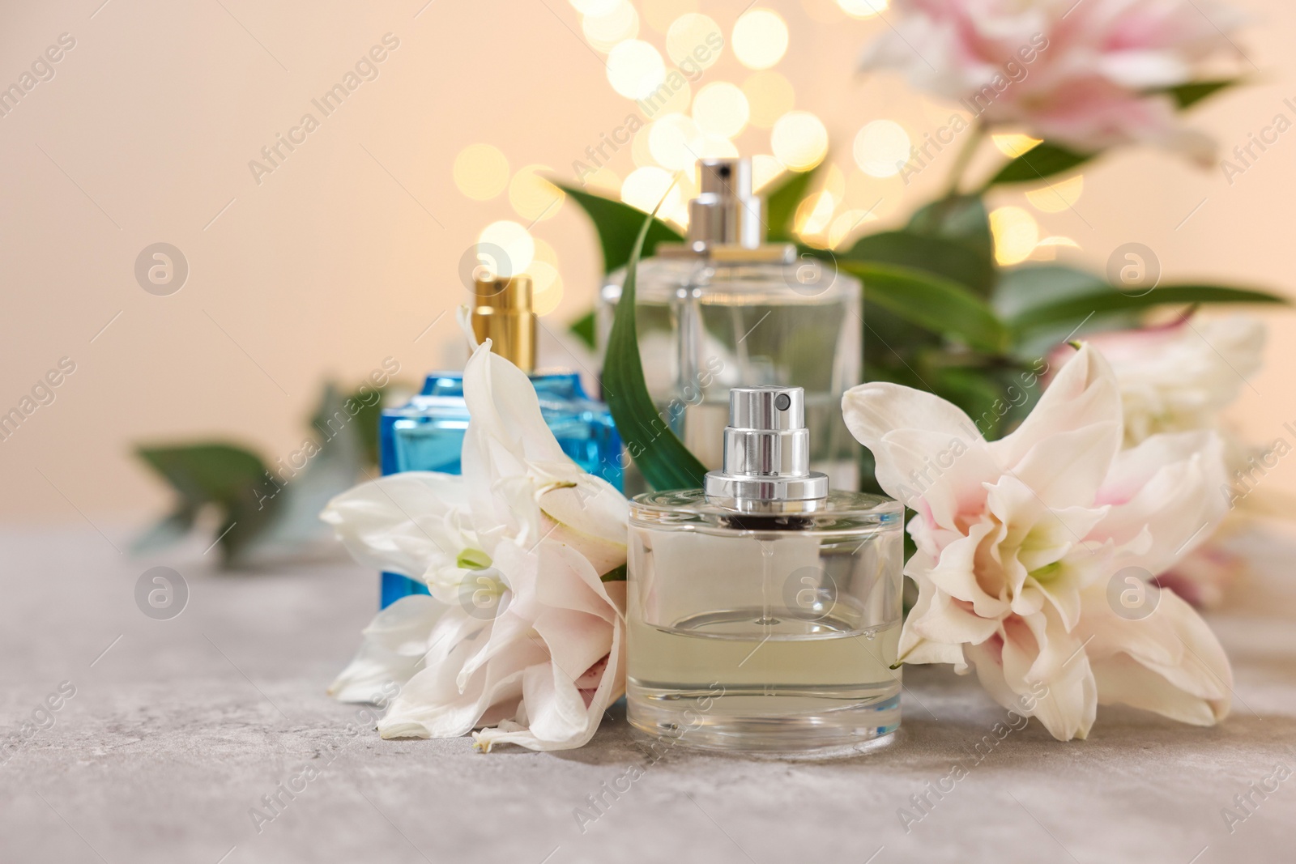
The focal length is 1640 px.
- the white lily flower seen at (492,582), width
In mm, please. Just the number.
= 67
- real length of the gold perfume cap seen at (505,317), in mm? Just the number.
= 28
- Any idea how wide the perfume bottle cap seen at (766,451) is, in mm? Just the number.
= 28
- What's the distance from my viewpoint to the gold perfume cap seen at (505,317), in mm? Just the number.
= 447
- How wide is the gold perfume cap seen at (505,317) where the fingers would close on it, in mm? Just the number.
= 17
